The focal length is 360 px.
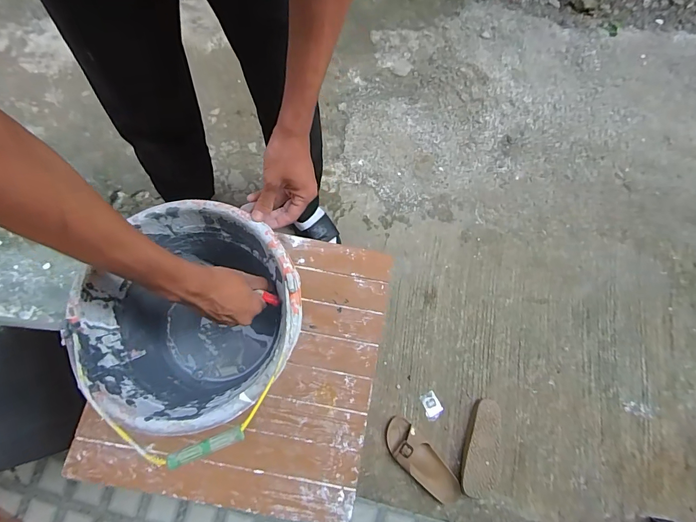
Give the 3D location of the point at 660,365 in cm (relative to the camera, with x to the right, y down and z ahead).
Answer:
(96.9, 32.4, 111.8)

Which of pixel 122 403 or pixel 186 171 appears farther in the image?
pixel 186 171

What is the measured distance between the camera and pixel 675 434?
1051mm

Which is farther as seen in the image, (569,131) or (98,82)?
(569,131)

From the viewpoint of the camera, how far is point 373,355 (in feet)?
2.057

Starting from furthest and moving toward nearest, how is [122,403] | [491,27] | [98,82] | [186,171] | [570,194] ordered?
[491,27]
[570,194]
[186,171]
[98,82]
[122,403]

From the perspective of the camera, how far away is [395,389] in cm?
105.3

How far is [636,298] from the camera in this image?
1.171 meters

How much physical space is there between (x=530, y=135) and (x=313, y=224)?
0.841 m

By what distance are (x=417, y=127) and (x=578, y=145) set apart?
1.894 feet

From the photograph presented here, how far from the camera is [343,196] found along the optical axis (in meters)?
1.208

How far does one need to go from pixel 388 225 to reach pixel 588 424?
0.826 metres

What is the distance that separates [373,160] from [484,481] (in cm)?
100.3

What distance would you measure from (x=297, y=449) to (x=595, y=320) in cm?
103.6

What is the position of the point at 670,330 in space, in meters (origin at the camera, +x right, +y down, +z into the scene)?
(1.039, 0.224, 1.164)

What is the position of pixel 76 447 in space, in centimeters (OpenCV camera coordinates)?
(-42.2, 28.9, 56.0)

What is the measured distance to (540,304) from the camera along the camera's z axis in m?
1.140

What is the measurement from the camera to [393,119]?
4.194ft

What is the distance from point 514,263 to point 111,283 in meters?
1.101

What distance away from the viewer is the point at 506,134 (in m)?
1.280

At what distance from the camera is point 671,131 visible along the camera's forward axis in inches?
50.89

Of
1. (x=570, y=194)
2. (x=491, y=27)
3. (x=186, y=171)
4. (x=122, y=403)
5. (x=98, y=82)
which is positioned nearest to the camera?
(x=122, y=403)

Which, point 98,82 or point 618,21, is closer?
point 98,82
